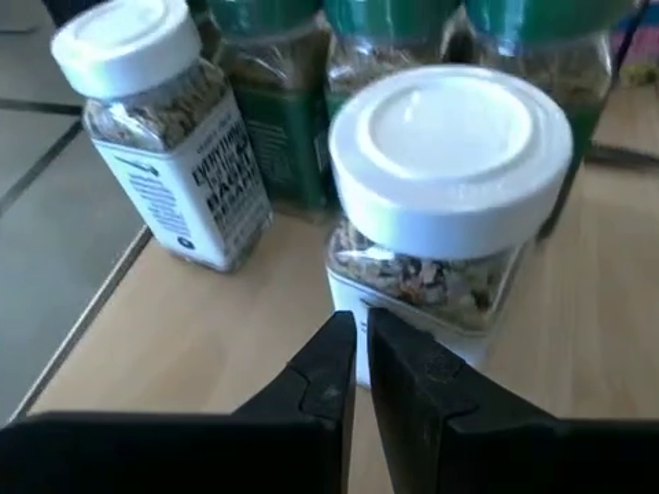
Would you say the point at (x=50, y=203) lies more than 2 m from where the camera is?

no

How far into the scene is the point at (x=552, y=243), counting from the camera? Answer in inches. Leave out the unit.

9.7

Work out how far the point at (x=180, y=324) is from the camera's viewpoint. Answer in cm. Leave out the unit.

18.8

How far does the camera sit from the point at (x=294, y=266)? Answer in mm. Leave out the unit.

200

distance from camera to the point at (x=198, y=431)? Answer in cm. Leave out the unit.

3.4

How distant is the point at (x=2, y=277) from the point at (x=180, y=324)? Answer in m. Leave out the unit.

1.583

